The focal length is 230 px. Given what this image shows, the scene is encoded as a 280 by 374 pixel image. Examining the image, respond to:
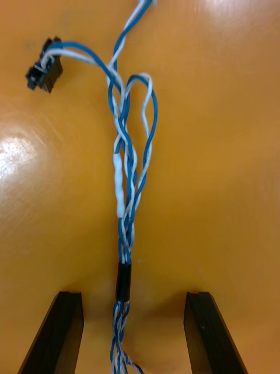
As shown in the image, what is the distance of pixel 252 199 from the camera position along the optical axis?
3.48 inches

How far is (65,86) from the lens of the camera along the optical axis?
74mm

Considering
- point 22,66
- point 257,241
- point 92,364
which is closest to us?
point 22,66

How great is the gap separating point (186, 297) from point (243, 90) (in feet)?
0.280

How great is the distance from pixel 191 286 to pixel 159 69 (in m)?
0.087

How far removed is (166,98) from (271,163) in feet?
0.150

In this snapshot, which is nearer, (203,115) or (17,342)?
(203,115)

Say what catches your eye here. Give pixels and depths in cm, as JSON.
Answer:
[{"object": "yellow bin", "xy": [221, 175], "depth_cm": 8.5}]

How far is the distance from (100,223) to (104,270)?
22mm

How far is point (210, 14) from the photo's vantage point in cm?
6.9

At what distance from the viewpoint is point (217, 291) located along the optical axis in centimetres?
10.2

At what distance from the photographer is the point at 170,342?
0.111 m

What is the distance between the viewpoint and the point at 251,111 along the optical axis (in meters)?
0.078

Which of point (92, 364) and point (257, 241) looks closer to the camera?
point (257, 241)

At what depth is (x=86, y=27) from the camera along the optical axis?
69mm

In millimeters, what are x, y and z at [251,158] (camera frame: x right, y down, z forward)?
(42, -10, 83)

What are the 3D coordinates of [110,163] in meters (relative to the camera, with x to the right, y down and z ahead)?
(-0.009, -0.008, 0.082)

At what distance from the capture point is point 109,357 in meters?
0.112
